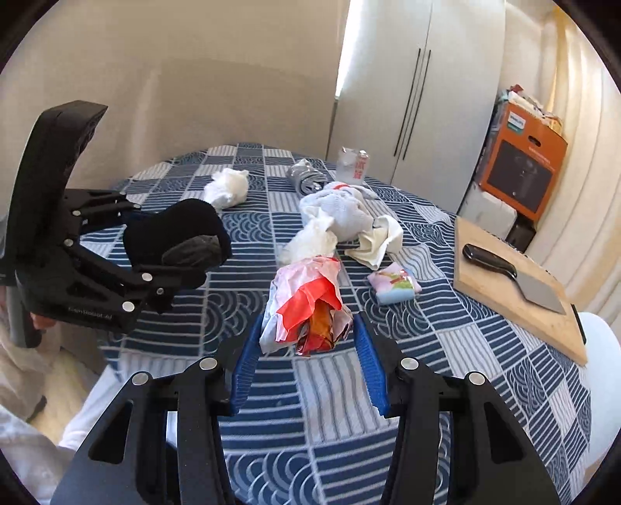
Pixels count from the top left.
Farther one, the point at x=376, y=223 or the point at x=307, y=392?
The point at x=376, y=223
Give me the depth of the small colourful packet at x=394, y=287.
0.221 meters
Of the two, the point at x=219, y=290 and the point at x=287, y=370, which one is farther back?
The point at x=219, y=290
